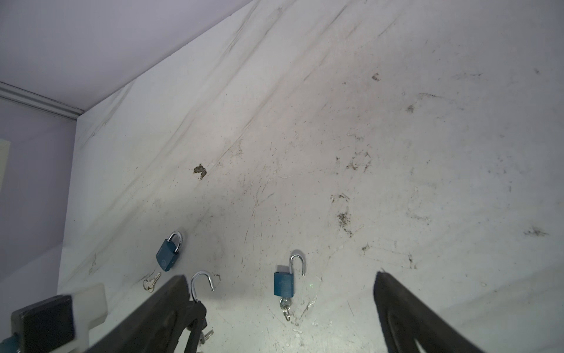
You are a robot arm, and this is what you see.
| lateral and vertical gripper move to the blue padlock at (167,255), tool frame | left 19 centimetres, down 18 centimetres |
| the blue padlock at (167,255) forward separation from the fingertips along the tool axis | 18 centimetres |
